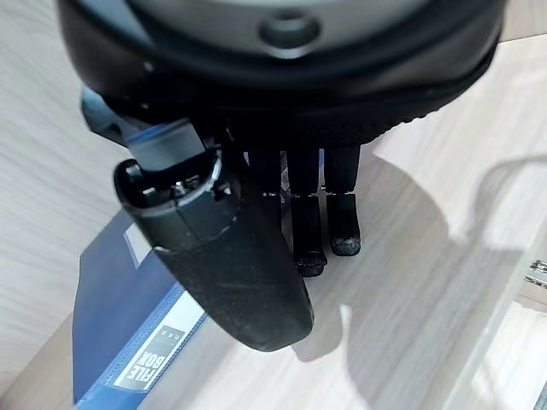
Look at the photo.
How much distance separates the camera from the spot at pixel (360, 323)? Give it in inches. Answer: 4.7 in
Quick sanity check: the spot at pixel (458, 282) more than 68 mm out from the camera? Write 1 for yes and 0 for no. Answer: 1
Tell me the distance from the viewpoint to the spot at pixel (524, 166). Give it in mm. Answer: 117 mm
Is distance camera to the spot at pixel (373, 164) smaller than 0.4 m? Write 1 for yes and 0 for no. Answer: 1
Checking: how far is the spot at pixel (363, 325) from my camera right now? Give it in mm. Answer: 117 mm
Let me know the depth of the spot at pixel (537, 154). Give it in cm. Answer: 11.7 cm
